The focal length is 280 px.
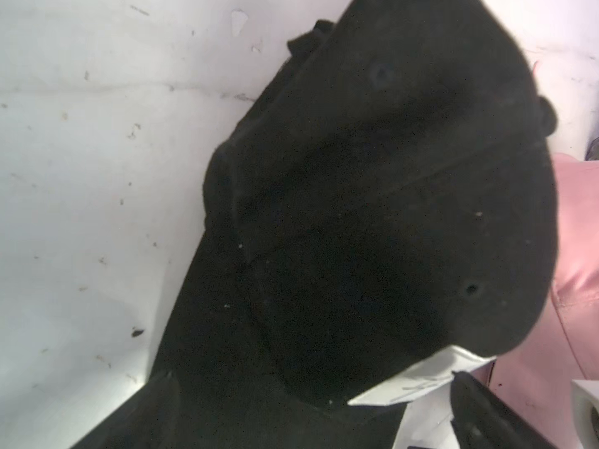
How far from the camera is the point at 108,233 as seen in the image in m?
0.103

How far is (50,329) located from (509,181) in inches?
5.64

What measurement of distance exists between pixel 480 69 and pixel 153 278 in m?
0.121

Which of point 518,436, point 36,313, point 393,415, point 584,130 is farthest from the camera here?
point 584,130

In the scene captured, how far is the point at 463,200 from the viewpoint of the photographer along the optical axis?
0.070 metres

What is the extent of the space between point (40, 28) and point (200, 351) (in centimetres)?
11.4

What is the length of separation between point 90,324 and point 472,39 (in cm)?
13.9

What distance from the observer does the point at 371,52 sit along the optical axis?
2.75 inches

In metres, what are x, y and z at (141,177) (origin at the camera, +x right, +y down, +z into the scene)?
(-0.057, -0.016, 0.107)

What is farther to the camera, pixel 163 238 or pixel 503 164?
pixel 163 238

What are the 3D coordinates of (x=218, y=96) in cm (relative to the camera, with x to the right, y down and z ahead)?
(-3.3, -4.9, 11.8)

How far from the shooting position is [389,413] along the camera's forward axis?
17.9 centimetres

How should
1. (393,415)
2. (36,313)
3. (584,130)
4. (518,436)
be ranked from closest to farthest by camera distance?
(518,436)
(36,313)
(393,415)
(584,130)

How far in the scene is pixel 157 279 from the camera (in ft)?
0.365

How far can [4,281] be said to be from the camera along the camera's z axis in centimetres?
9.0

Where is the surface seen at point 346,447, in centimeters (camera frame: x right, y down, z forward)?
(2.8, 12.2, 16.0)

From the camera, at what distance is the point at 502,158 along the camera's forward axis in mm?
66

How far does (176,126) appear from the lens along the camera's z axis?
0.365 feet

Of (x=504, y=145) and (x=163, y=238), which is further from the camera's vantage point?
(x=163, y=238)

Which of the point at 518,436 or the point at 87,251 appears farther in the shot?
the point at 87,251

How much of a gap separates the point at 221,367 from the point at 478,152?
12.1 centimetres

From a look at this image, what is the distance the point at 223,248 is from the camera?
0.119 metres

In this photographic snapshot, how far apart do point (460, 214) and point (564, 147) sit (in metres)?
0.420
